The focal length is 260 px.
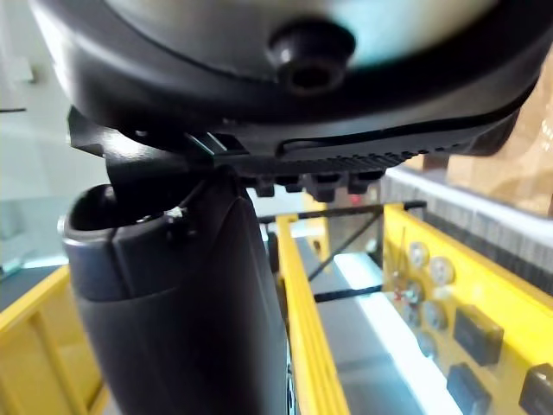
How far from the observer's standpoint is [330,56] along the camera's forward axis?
45mm

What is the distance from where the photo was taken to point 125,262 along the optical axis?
0.048 metres

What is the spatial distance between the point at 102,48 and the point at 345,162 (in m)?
0.063

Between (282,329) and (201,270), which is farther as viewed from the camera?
(282,329)

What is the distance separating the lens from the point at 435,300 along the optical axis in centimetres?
81.9

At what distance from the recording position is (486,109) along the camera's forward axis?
6.0 centimetres

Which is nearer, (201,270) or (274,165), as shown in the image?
(201,270)

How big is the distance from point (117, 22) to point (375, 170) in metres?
0.083

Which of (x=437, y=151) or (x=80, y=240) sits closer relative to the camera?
(x=80, y=240)

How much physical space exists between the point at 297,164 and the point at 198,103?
0.129 feet

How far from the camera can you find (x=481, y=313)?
0.652 m

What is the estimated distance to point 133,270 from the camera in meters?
0.049

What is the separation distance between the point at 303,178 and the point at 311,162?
0.074ft

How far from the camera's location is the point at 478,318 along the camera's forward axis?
66.2 centimetres

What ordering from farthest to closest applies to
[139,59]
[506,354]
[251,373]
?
1. [506,354]
2. [251,373]
3. [139,59]

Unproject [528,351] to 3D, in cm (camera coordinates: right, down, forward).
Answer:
(51.2, 29.2, 53.3)

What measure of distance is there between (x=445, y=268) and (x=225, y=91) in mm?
889

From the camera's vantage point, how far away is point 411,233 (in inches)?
35.54

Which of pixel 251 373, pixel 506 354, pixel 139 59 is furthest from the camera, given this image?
pixel 506 354

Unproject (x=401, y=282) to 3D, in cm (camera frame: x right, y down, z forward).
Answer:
(44.5, 26.6, 97.7)

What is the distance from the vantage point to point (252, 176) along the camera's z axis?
0.086 m

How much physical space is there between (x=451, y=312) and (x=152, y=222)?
36.24 inches

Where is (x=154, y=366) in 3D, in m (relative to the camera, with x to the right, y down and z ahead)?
(-0.027, 0.032, 0.054)
